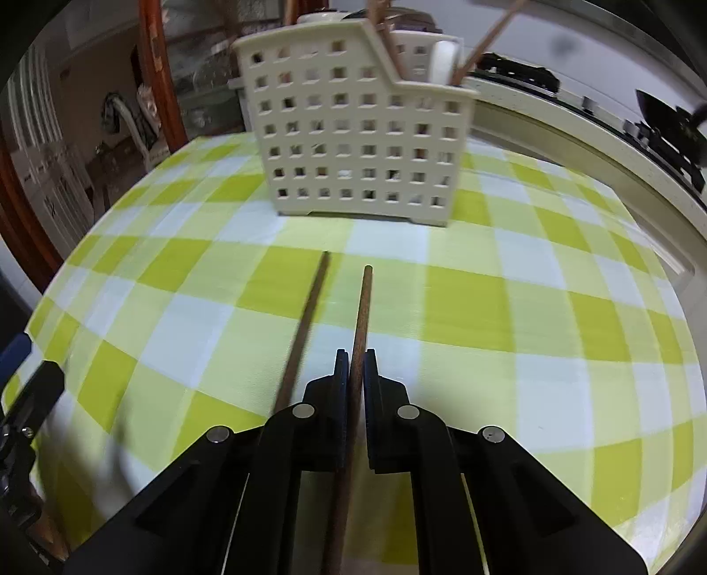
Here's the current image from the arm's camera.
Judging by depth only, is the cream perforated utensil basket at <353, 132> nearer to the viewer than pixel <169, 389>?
No.

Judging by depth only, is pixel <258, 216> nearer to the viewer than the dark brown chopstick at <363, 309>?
No.

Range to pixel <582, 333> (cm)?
It's 13.7 centimeters away.

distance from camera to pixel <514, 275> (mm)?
Around 171 millimeters.

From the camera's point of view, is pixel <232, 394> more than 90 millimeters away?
Yes.

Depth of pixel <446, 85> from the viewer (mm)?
Somewhere near 148 millimeters.

